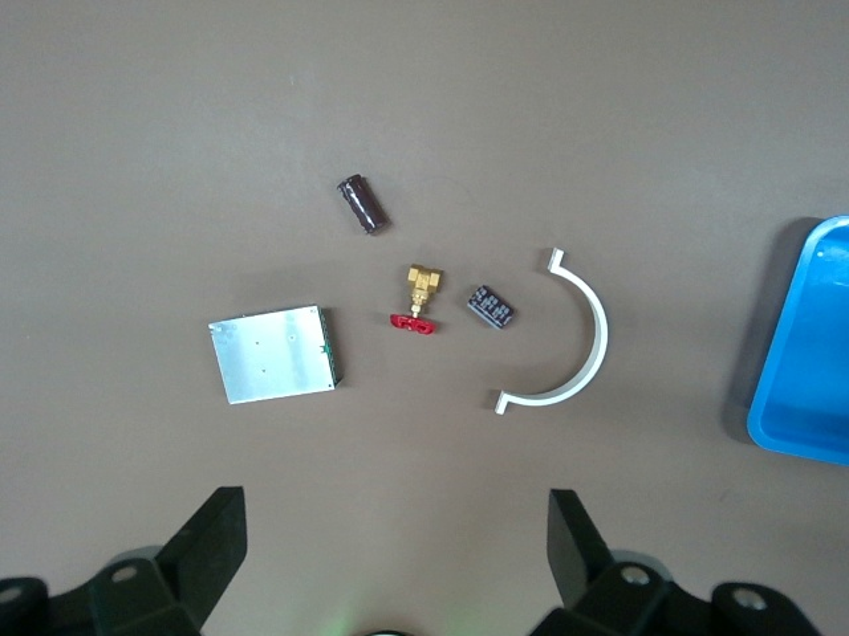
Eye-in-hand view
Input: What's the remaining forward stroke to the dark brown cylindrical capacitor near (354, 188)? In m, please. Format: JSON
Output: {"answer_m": 0.407}
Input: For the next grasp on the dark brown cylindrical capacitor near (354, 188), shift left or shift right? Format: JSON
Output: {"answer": "left"}
